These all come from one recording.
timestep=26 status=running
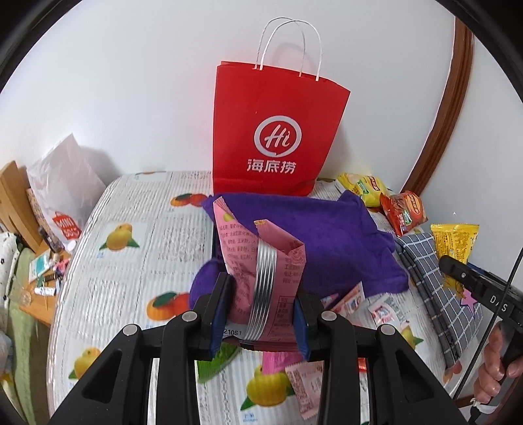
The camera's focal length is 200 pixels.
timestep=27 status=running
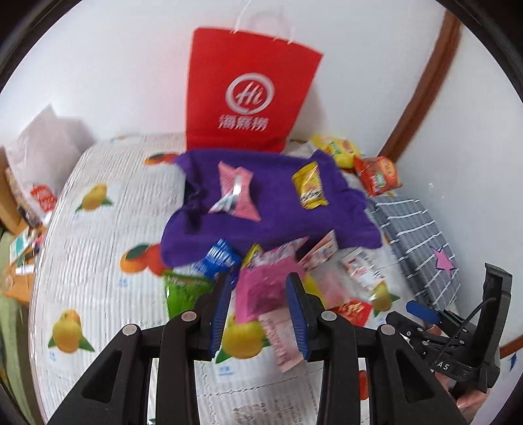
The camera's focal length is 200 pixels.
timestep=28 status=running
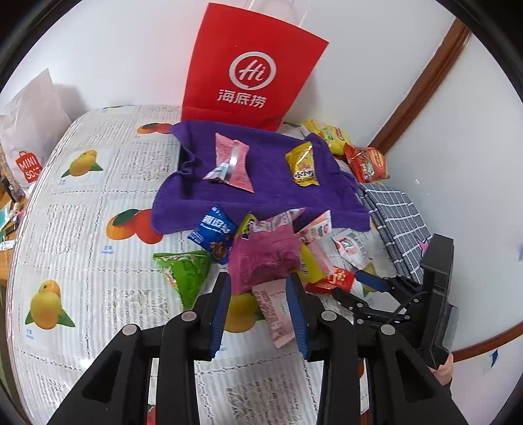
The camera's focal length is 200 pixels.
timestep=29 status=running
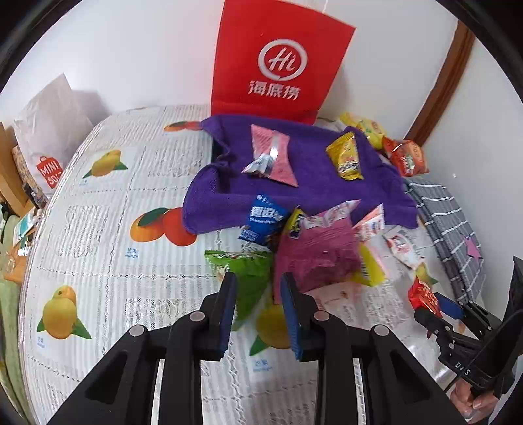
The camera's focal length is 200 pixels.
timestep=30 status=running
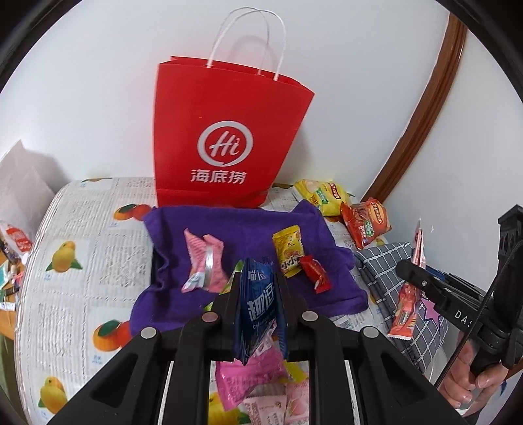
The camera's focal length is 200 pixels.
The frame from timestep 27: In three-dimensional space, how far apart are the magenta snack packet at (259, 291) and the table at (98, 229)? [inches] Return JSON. {"answer_in": 10.5}
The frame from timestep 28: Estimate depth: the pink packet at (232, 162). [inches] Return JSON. {"answer_in": 10.8}
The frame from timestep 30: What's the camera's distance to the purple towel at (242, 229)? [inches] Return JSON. {"answer_in": 14.6}
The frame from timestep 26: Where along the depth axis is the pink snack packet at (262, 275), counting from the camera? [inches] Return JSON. {"answer_in": 3.6}
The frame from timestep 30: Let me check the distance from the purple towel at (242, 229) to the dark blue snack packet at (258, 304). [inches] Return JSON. {"answer_in": 11.1}
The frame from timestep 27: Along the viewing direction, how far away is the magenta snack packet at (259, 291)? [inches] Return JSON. {"answer_in": 8.6}
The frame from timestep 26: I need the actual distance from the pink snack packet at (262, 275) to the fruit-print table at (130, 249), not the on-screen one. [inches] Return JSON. {"answer_in": 11.8}
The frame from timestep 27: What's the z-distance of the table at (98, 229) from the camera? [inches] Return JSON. {"answer_in": 9.6}
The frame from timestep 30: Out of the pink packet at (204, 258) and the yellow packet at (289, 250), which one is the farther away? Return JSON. {"answer": "yellow packet"}
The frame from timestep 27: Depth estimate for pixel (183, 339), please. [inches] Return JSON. {"answer_in": 2.4}
